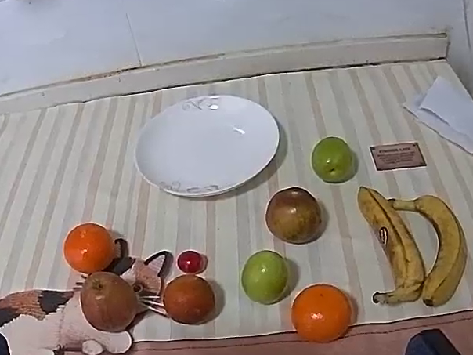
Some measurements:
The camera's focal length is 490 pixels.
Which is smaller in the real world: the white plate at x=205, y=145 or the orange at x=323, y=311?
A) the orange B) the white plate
A
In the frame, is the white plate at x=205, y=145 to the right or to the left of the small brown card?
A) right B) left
B
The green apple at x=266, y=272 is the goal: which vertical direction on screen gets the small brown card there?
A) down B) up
A
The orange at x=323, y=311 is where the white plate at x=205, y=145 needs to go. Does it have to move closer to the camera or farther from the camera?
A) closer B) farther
A
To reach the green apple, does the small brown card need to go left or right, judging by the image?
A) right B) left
B
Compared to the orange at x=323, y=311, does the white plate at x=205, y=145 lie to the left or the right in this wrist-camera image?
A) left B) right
A
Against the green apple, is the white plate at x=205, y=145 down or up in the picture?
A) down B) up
B
